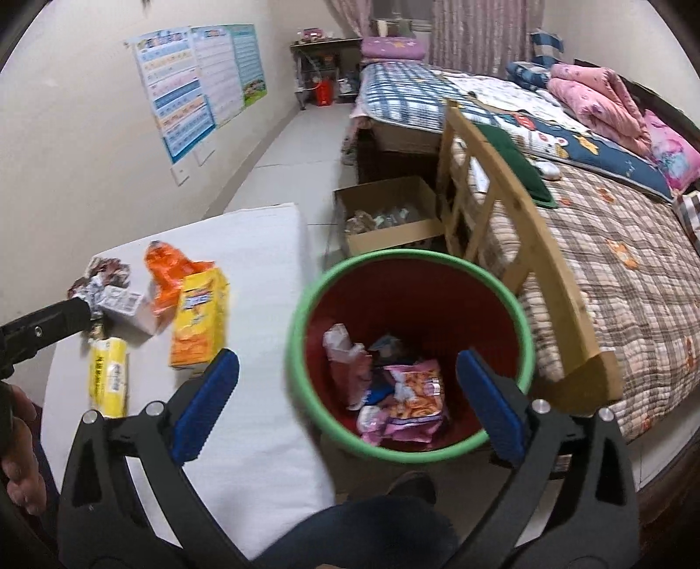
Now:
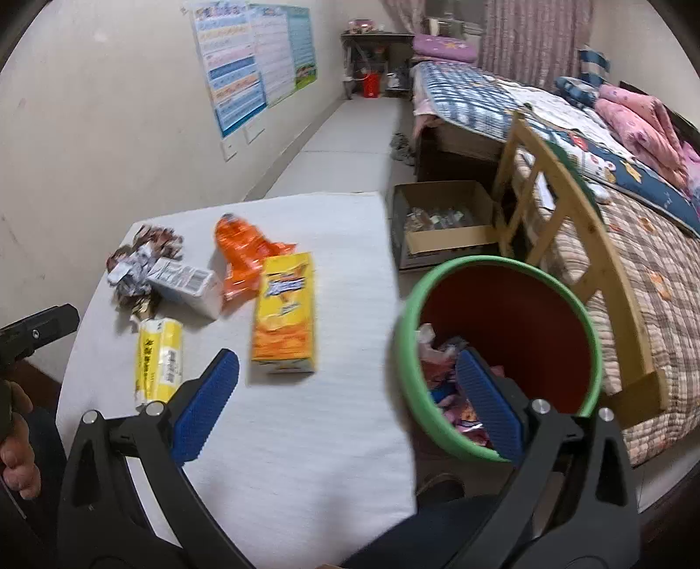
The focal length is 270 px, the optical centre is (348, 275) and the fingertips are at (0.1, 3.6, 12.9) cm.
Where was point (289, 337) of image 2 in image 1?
[195, 344]
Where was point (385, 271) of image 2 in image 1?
[290, 277]
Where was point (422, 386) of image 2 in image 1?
[308, 385]
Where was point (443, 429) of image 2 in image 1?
[333, 428]
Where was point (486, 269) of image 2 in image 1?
[391, 263]
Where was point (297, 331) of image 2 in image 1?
[202, 338]
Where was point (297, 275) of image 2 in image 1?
[207, 289]
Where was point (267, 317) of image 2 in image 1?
[182, 328]
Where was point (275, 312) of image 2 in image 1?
[188, 324]
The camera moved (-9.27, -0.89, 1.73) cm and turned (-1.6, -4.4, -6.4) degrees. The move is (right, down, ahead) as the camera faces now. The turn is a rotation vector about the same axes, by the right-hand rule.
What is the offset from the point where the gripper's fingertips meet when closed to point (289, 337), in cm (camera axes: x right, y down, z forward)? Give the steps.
In image 1: (195, 344)
Lens distortion: too large to triangulate
Estimated depth ≈ 24.1 cm
Right of the camera ≈ -5.5 cm
Down from the camera ≈ 5.8 cm
Offset = (right, down, depth) - fingertips = (-5.5, 5.8, 24.1) - (0.1, 3.6, 12.9) = (-5.6, 2.2, 11.2) cm
Is that point where the fingertips would close? no
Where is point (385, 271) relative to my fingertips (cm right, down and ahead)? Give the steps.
In image 1: (290, 277)
Lens distortion: small
Without the rotation = (290, 277) rotated by (1.6, 4.4, 6.4) degrees = (312, 264)
Shift in x = 312 - 385 = -73 px
Pixels from centre = 312 - 348 = -36 px
Depth = (focal length * move right - pixels from centre * move ahead) / shift = (270 * (-9.27) - (-36) * 1.73) / (-73) = (-2502.9 - (-62.28)) / (-73) = -2440.62 / (-73) = 33.4 cm
Right of the camera = (x - centre x) * depth / focal length = (385 - 348) * 33.4 / 270 = 4.6 cm
Down from the camera = (y - centre y) * depth / focal length = (271 - 275) * 33.4 / 270 = -0.5 cm
Offset = (right, down, depth) - fingertips = (4.6, -0.5, 33.4) - (0.1, 3.6, 12.9) = (4.5, -4.1, 20.5) cm
Is that point where the fingertips would close? no
